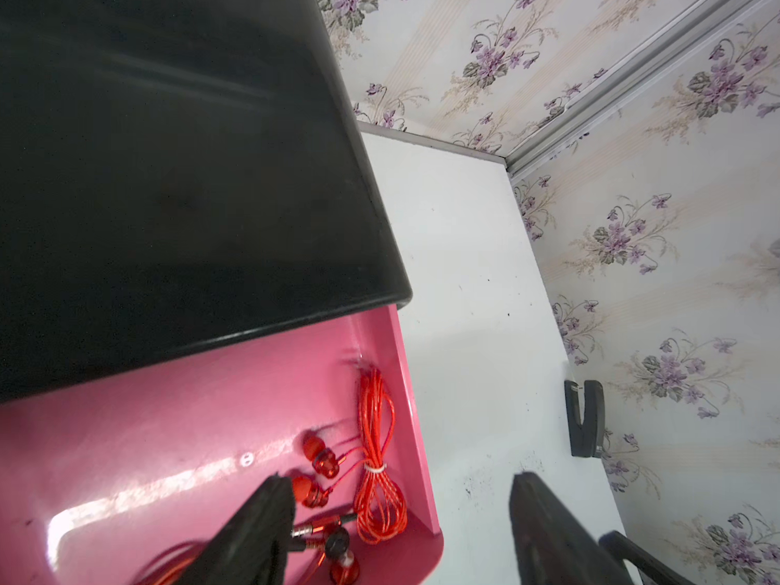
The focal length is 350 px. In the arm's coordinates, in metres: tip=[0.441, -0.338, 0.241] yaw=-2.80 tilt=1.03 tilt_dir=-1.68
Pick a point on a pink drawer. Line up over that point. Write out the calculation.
Pink drawer: at (62, 483)
Where the gripper would land: (331, 481)
Offset right in the image ≈ -0.081 m
Offset up in the image ≈ 0.000 m
Image right, in the arm's axes = (cos(yaw), sin(yaw)) = (cos(-2.80), sin(-2.80)) = (-0.942, -0.335)
Image up, in the arm's axes = (-sin(yaw), cos(yaw)) = (0.335, -0.942)
Move = offset right × image right + offset up × image up = -0.081 × (-0.942, -0.335) + 0.000 × (0.335, -0.942) = (0.076, 0.027) m
New position = tip + move = (0.441, -0.338) + (0.076, 0.027) = (0.517, -0.311) m
Distance to move = √(0.076² + 0.027²) = 0.081 m
Lined up to begin with (within 0.02 m)? 0.081 ≥ 0.02, so no
